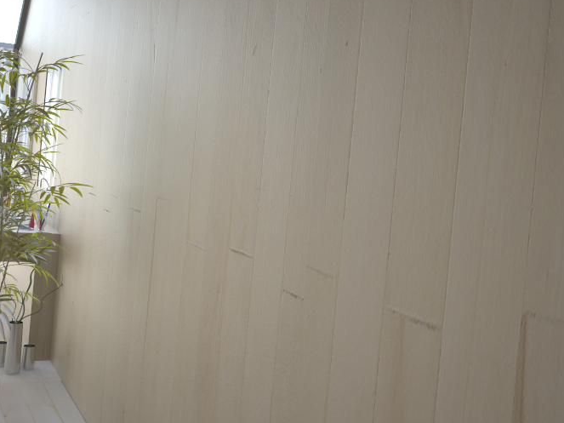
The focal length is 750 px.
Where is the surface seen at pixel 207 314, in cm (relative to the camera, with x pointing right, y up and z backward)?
(-24, -32, -239)

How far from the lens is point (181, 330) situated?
8.48ft

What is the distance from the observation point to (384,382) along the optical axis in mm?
1535

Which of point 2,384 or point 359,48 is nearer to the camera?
point 359,48

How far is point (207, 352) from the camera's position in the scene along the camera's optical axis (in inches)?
93.4

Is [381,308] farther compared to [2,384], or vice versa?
[2,384]

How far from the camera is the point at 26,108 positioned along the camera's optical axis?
10.2 ft

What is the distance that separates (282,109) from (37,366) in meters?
3.11

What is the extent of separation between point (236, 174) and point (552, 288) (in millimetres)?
1226

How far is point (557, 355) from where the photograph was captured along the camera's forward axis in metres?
1.15

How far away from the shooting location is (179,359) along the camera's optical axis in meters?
2.59

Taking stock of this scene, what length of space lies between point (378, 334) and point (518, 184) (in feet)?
1.57

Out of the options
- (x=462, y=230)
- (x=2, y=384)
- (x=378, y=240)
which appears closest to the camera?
(x=462, y=230)

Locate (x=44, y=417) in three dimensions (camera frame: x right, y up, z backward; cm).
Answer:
(-116, -100, -370)

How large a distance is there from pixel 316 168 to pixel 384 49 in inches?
14.2

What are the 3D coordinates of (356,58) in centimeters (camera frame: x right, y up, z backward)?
(17, 34, -167)

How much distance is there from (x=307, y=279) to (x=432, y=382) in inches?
19.6

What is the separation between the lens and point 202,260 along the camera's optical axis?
245 cm

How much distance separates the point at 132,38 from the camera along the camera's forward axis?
3348 millimetres

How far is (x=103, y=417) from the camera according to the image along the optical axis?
3.43 meters

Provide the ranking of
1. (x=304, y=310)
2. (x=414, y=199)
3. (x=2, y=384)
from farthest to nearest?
1. (x=2, y=384)
2. (x=304, y=310)
3. (x=414, y=199)

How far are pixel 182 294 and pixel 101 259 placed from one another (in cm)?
115

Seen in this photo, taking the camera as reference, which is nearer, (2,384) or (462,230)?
(462,230)
